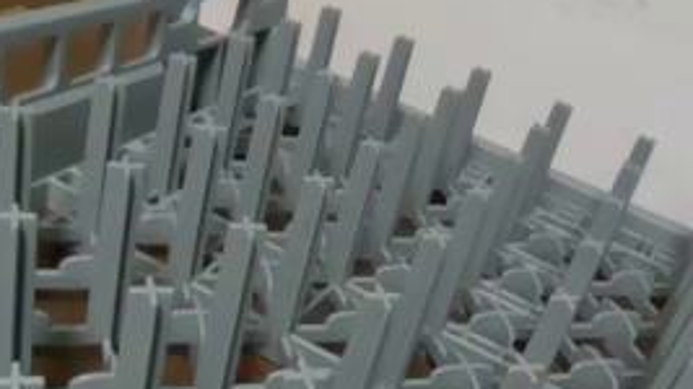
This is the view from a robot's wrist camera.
Q: Of point [548, 268] and point [289, 71], is the latter farther from the camera? Return JSON.
A: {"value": true}
Q: Depth to point [71, 291], please. I need it in cm. Return JSON.
A: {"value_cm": 36.9}
Q: Looking at this photo, what's the depth of point [37, 66]? I need it in cm. Return JSON.
A: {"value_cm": 42.5}
Q: Estimate the distance from the camera to point [317, 234]. I need it in cm. Return JSON.
A: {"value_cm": 34.6}
Q: What's the range from the camera to point [619, 63]? I need it in cm. Return JSON.
A: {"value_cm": 57.9}
Q: How far off is point [71, 291] from point [548, 268]? I need it in cm. Return JSON.
A: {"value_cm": 26.1}
